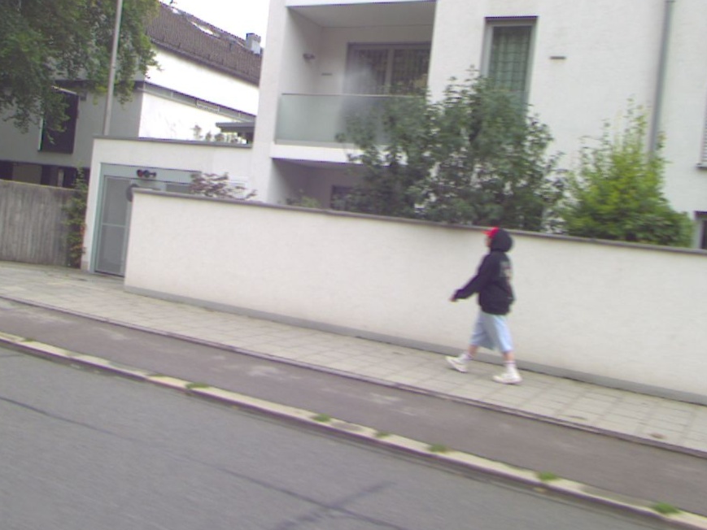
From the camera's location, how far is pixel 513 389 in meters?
8.70

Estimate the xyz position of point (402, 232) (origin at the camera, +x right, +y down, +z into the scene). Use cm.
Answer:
(63, -42, 1066)

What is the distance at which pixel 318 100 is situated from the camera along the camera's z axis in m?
16.8

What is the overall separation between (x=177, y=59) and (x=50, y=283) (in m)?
16.9

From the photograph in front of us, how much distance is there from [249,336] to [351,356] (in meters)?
1.42

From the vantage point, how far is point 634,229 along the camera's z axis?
9593 millimetres

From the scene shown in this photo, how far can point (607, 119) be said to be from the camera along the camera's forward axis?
12898 mm

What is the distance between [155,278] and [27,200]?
20.5 feet

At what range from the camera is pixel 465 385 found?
27.9 ft

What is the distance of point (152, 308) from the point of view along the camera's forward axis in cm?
1140

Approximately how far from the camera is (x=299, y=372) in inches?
332

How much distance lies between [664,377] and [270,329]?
15.7 ft

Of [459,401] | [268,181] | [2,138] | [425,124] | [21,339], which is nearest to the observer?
[459,401]

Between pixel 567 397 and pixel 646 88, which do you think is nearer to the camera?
pixel 567 397

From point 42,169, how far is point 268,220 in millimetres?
22678

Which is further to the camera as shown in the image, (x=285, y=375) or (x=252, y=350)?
(x=252, y=350)

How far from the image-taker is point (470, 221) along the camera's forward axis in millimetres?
10099

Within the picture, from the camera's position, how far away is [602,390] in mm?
9168

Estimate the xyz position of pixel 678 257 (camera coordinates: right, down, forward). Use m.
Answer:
(3.58, -0.09, 9.21)

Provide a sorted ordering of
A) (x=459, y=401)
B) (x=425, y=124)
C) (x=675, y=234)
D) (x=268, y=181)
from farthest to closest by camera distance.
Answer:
(x=268, y=181) > (x=425, y=124) > (x=675, y=234) > (x=459, y=401)

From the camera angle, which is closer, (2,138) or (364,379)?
(364,379)

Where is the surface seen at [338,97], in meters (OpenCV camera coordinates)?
(-0.33, -3.38, 16.79)

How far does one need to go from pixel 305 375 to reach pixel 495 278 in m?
2.32
